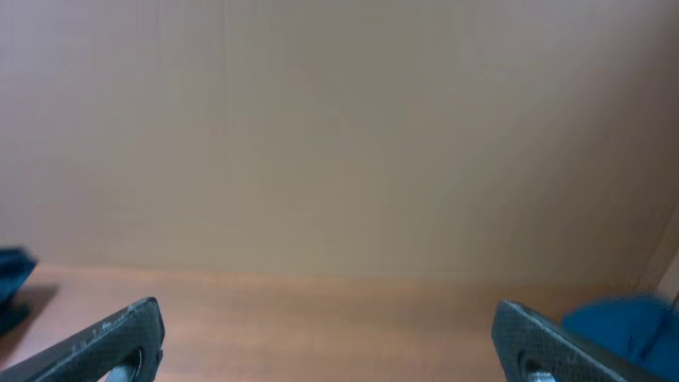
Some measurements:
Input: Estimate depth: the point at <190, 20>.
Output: Roughly 48.4 centimeters.
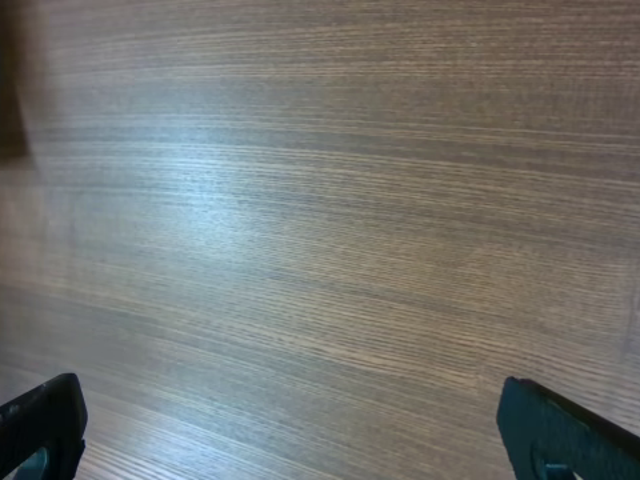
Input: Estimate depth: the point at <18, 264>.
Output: Roughly 42.0 centimeters.
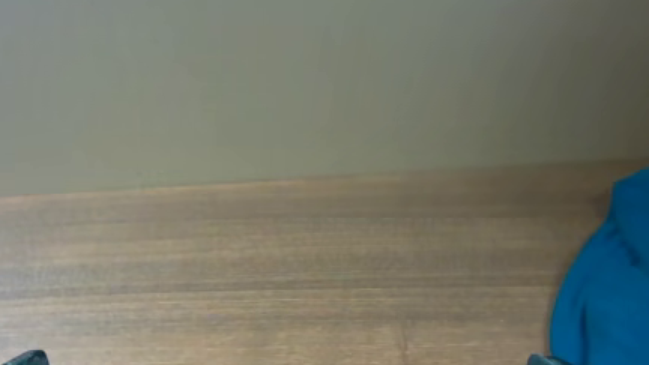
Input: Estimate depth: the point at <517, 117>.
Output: Roughly 60.9 centimeters.
